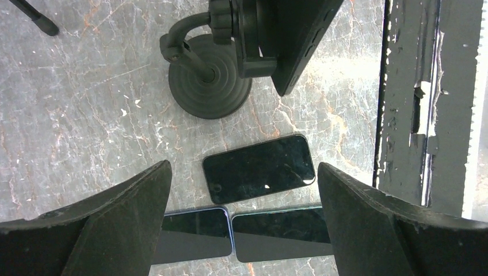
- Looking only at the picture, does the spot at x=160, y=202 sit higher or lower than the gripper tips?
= lower
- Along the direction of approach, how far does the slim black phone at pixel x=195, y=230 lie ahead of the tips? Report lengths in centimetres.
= 4.3
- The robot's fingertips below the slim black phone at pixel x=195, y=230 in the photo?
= no
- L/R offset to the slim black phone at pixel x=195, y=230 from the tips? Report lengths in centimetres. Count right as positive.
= -7.1
